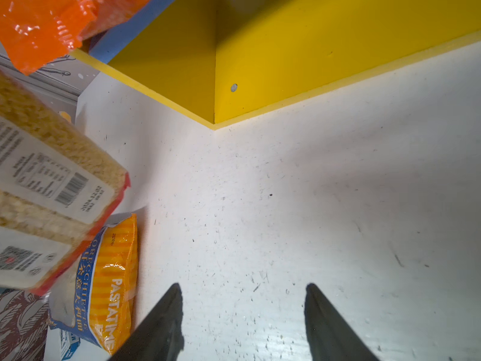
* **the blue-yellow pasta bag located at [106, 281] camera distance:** 292mm
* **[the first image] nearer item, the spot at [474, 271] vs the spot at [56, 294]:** the spot at [474, 271]
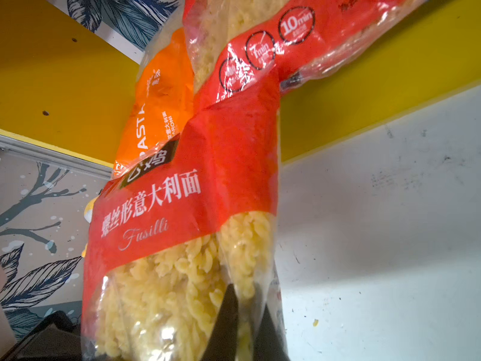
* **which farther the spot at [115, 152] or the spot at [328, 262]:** the spot at [115, 152]
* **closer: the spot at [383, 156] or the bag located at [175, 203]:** the bag located at [175, 203]
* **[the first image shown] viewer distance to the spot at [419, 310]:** 131mm
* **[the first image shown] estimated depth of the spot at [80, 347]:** 390mm
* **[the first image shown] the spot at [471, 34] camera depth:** 128mm
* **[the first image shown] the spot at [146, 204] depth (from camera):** 333mm
